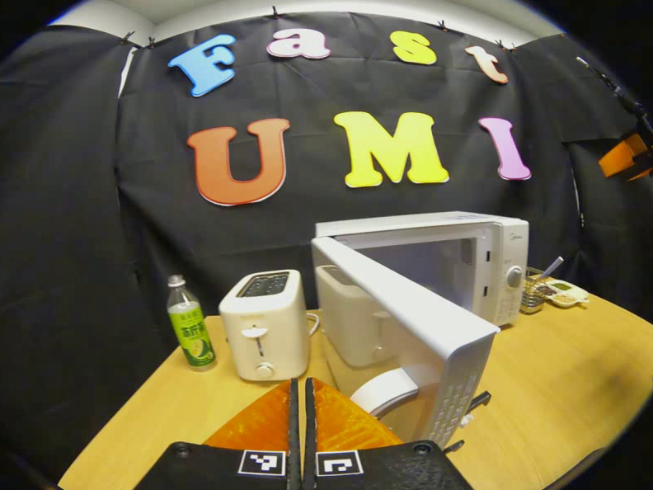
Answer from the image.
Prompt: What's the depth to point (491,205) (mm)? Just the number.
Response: 764

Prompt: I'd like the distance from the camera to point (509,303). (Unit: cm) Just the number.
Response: 40.6

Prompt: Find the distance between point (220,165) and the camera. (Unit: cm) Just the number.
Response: 67.5

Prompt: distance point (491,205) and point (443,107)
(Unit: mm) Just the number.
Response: 418

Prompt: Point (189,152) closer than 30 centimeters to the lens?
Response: no

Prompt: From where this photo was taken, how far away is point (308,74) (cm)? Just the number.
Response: 68.7

